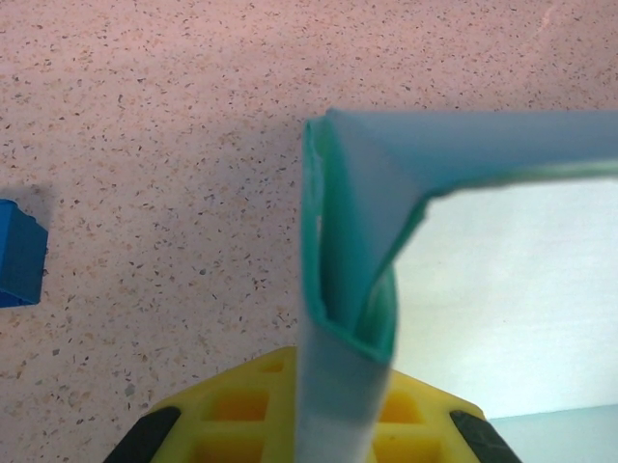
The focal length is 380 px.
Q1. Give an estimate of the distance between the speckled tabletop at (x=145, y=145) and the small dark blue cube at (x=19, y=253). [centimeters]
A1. Around 8.8 cm.

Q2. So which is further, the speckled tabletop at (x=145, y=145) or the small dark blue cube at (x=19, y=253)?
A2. The speckled tabletop is more distant.

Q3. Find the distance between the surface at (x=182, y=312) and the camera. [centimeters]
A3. That's 18.6 cm.

